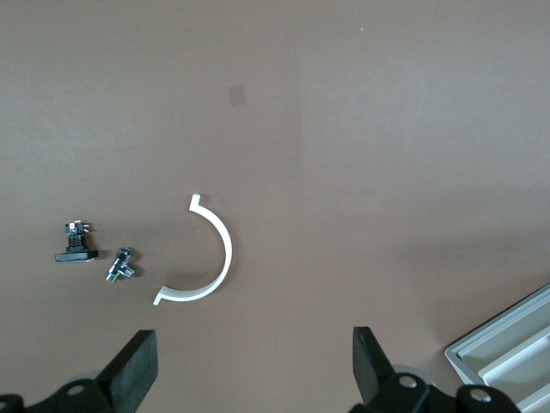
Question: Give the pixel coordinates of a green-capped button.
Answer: Not visible

Question: Point to a white curved clip.
Answer: (x=226, y=258)

Question: Locate a metal bolt and estimate the distance from the camera (centimetres).
Answer: (x=120, y=265), 54.3 cm

